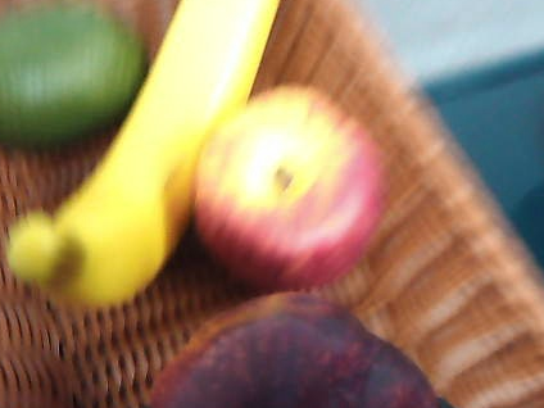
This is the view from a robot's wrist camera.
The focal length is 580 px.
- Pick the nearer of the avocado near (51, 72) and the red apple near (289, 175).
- the red apple
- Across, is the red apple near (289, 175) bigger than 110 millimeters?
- no
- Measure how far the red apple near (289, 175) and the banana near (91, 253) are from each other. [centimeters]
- approx. 6.9 centimeters
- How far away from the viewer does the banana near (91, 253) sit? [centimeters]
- approx. 17.8 centimeters
